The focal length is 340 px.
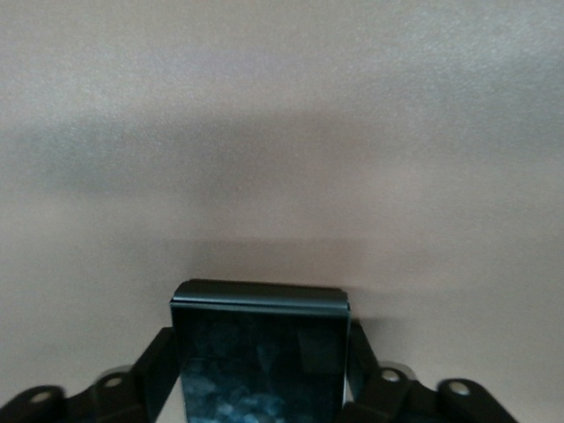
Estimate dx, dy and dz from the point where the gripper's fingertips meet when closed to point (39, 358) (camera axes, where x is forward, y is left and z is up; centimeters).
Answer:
(0.4, 11.1, -1.3)

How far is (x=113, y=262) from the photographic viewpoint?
14.8 centimetres

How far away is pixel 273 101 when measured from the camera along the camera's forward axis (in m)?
0.122

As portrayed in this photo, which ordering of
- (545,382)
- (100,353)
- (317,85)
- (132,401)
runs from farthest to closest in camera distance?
(100,353)
(545,382)
(317,85)
(132,401)

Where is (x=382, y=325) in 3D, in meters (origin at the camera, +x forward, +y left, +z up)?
(0.143, -0.041, -0.048)

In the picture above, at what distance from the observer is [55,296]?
0.513 ft

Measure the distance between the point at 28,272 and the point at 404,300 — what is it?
167 millimetres

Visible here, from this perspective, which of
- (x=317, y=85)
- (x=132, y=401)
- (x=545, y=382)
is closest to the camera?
(x=132, y=401)

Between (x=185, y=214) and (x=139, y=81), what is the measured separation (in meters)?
0.053

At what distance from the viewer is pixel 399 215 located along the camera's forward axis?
0.423 ft

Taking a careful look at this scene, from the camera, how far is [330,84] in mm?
118

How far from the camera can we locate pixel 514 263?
0.426 ft

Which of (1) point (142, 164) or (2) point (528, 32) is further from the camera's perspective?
(1) point (142, 164)

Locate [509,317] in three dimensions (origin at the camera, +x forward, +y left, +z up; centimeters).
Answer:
(13.6, -9.1, -4.2)

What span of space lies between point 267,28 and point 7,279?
0.524ft

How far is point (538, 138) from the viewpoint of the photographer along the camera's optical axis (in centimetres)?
11.6

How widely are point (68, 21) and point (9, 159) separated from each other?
0.202 feet

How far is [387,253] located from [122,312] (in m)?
0.120

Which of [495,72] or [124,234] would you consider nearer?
[495,72]

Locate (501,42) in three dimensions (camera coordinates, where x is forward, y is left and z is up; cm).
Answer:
(10.9, -7.0, 5.5)

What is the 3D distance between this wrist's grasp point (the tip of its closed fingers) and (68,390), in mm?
104

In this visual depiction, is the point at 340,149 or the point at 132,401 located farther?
the point at 340,149

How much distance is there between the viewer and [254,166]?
129mm

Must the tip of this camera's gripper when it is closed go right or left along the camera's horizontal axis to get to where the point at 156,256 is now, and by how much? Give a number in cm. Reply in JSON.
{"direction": "left", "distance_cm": 4.4}

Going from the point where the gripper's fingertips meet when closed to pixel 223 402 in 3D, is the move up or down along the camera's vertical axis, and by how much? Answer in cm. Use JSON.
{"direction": "down", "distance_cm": 1.8}

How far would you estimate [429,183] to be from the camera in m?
0.125

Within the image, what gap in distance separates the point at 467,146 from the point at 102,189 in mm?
141
